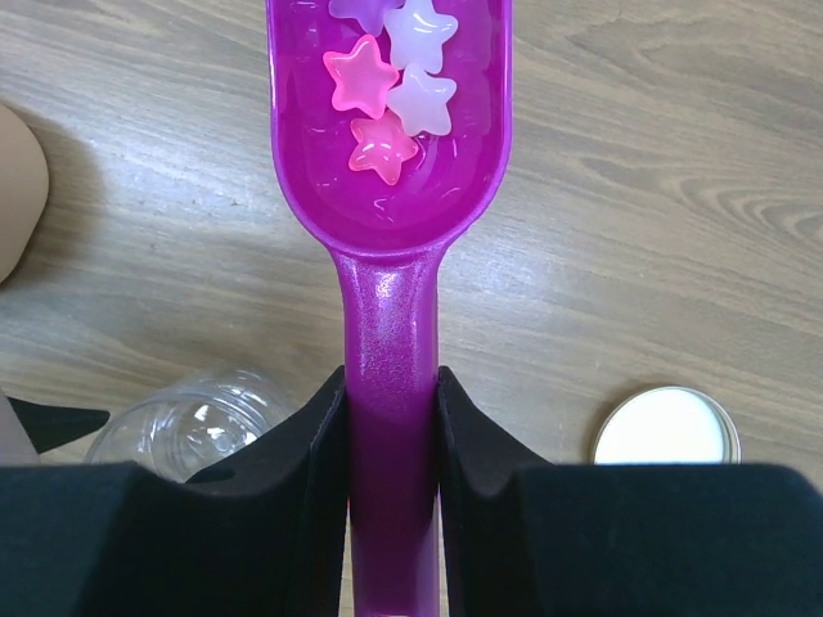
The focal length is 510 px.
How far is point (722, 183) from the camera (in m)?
0.277
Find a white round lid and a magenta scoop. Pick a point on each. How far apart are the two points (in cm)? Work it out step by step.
White round lid: pixel (665, 431), depth ≈ 28.2 cm
Magenta scoop: pixel (386, 206), depth ≈ 11.7 cm
Gap across the image ≈ 17.4 cm
Depth gap = 28.2 - 11.7 = 16.5 cm
Distance = √(gap across the image² + depth gap²) = √(17.4² + 16.5²) = 24.0 cm
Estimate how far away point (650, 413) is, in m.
0.279
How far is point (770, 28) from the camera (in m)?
0.272
